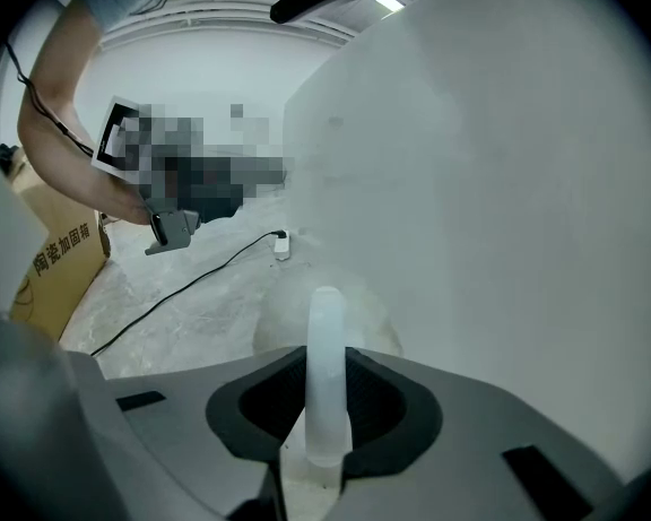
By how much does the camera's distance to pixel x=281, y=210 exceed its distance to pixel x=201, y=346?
~97.8 cm
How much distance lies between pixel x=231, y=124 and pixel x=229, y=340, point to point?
~276.3 cm
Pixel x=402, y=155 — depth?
~23.6 cm
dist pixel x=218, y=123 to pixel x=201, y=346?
~277.3 cm
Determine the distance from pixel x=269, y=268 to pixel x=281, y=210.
~82.4 cm
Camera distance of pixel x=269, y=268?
~57.4 cm
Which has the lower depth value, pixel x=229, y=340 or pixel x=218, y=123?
pixel x=229, y=340
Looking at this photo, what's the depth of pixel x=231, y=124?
~183.1 cm
